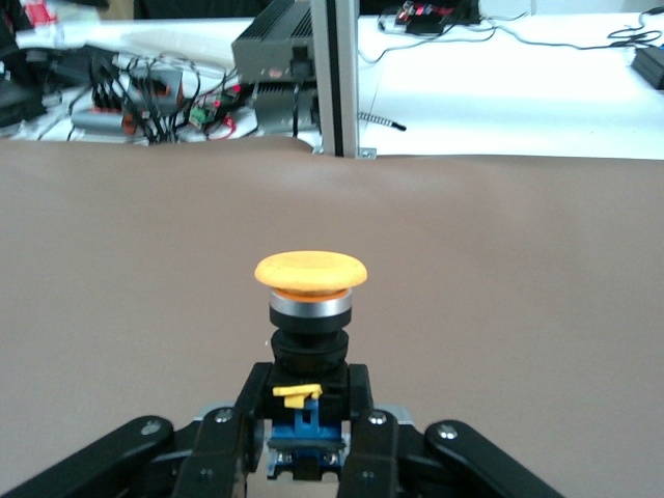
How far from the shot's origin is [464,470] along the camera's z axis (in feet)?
0.317

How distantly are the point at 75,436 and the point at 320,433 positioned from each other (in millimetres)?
214

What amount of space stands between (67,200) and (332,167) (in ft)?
1.009

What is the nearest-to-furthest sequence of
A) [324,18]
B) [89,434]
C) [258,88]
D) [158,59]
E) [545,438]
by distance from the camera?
1. [545,438]
2. [89,434]
3. [324,18]
4. [258,88]
5. [158,59]

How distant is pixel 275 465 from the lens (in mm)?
131

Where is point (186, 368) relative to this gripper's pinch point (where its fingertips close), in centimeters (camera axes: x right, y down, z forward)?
(-9.7, 2.1, 12.4)

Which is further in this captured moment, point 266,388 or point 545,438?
point 545,438

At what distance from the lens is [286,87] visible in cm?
52.2

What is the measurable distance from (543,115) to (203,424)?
0.578 metres

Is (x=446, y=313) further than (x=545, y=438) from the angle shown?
Yes

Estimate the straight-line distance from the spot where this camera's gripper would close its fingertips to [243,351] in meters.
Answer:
0.144

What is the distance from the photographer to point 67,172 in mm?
505

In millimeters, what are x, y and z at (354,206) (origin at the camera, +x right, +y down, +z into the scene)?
(19, -47, 411)

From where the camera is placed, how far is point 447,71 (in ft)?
2.212

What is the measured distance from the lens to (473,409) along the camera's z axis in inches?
9.94

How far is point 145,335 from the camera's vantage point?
31.2cm

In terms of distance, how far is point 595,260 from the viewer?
1.100ft

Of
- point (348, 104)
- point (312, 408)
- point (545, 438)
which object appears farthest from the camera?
point (348, 104)

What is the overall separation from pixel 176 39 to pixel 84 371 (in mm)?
830

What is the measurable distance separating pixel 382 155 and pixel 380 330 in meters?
0.247

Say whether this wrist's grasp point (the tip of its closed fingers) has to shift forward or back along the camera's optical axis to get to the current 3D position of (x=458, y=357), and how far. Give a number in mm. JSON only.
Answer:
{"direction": "forward", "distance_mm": 115}

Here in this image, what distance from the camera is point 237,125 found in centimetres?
57.2

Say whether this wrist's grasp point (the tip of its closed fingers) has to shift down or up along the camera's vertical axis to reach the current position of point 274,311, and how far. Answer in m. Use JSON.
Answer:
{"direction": "up", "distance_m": 0.043}

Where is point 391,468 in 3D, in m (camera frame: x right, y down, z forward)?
(0.013, 0.049, 0.090)

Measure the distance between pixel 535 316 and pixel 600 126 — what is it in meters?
0.348

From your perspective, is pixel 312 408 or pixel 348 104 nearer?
pixel 312 408

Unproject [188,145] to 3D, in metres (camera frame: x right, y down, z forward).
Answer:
(-0.195, -0.143, 0.531)
